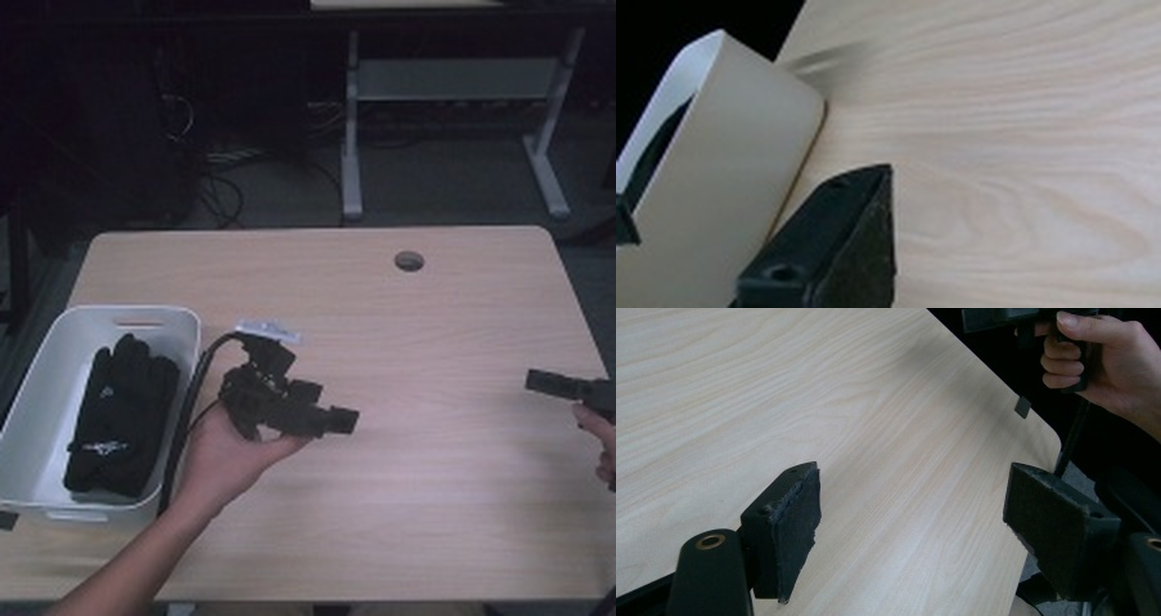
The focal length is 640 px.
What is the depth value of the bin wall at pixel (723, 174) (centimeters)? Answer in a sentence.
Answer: I'd say 48.6 cm.
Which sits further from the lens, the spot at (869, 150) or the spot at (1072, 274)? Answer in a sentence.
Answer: The spot at (869, 150), it's more distant.
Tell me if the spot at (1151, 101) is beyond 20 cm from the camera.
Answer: Yes.
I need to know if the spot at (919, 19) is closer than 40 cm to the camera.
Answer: No.
